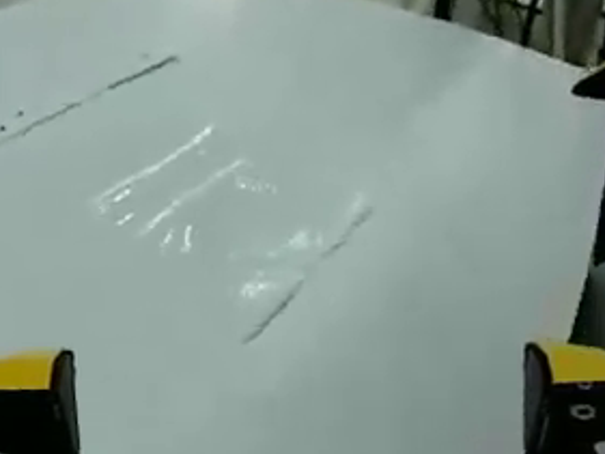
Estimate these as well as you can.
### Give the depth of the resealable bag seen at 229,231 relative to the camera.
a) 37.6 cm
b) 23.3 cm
a

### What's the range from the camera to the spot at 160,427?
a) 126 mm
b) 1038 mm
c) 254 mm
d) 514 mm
c

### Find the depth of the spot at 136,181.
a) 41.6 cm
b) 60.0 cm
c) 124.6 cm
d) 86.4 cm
a

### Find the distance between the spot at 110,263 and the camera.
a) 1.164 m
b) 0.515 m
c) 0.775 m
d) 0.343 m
d

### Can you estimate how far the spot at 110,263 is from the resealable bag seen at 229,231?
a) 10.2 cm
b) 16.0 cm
a

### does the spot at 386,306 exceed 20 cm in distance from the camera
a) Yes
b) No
a

